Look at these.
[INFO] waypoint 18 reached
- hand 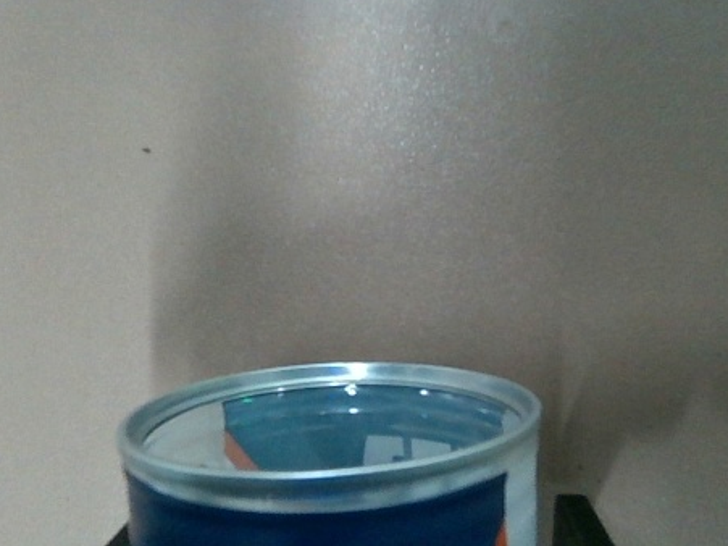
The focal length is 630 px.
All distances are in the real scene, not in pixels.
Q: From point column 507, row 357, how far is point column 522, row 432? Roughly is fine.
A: 0.02 metres
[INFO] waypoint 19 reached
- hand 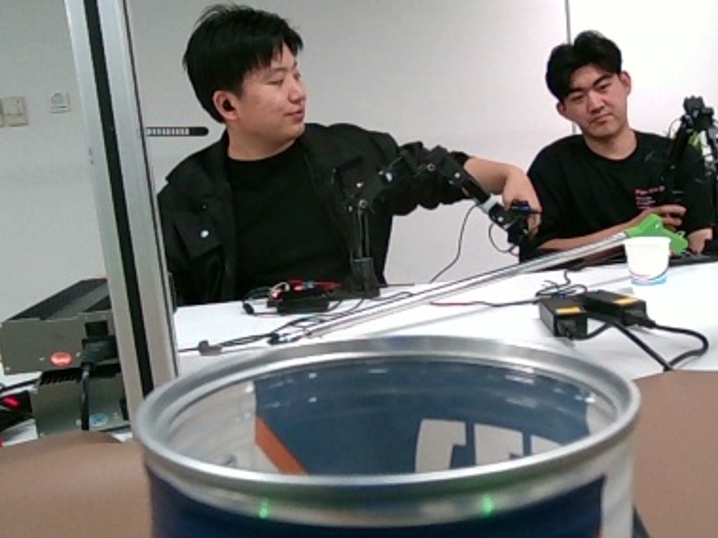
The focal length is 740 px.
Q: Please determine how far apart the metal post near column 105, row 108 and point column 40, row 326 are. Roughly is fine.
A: 0.25 metres
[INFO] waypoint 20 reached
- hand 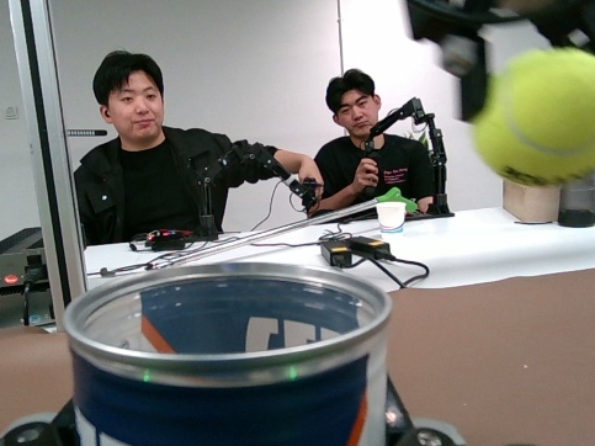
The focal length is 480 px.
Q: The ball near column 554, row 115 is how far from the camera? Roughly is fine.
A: 0.34 metres
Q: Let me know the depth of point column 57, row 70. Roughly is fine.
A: 0.59 metres
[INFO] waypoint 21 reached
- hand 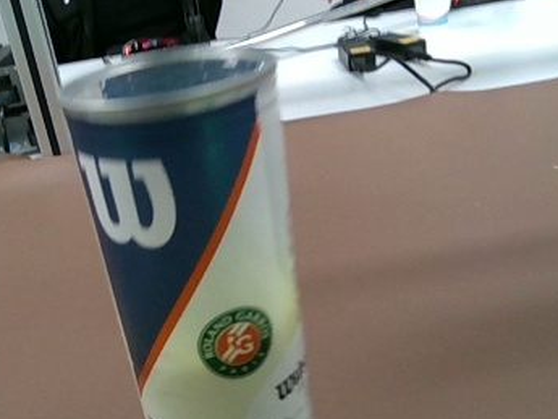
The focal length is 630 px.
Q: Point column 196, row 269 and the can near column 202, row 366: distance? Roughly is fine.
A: 0.04 metres
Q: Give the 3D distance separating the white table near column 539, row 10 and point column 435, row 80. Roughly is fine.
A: 0.47 metres
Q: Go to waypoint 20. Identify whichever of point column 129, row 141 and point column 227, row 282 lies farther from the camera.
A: point column 129, row 141
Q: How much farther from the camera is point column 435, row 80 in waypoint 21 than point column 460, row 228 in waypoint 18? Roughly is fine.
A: 0.78 metres
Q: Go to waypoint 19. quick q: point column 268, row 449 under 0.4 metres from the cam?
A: yes
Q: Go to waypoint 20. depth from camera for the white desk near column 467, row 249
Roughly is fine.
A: 1.01 metres
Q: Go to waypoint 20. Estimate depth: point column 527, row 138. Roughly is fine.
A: 0.36 metres
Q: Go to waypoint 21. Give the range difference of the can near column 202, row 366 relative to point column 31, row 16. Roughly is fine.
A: -0.44 metres
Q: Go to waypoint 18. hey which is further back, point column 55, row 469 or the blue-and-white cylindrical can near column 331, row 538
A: point column 55, row 469
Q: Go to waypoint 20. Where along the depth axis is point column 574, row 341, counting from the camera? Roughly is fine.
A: 0.55 metres
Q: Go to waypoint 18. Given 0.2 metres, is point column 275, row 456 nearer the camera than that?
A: yes
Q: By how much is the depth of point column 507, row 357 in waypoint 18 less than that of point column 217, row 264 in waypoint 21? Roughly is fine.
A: 0.06 metres
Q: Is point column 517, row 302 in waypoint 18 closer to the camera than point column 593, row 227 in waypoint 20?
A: yes
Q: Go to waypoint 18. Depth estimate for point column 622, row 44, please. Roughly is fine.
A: 0.14 metres
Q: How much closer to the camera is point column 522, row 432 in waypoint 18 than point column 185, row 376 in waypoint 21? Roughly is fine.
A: 0.09 metres
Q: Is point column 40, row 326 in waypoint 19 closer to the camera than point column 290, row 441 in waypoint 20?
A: no
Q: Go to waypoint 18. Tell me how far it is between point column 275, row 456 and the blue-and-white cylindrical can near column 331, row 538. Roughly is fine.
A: 0.06 metres
